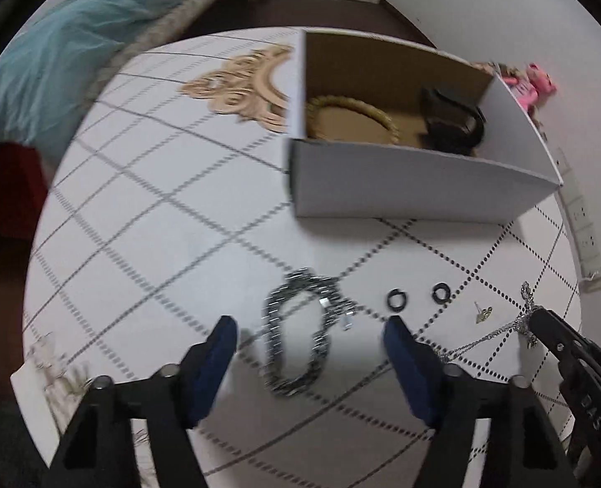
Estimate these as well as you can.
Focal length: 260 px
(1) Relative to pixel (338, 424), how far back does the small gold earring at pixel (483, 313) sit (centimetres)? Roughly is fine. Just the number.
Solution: 2
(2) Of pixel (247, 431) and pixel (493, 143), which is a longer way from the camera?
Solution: pixel (493, 143)
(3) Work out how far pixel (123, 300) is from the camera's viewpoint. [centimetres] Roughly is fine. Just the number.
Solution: 14
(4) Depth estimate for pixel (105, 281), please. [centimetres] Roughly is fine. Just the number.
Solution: 14
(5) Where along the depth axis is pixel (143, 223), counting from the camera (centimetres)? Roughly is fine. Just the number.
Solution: 16
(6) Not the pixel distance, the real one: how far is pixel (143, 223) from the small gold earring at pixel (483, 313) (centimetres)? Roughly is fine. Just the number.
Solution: 25
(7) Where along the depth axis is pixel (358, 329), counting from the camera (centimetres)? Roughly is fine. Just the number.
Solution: 14
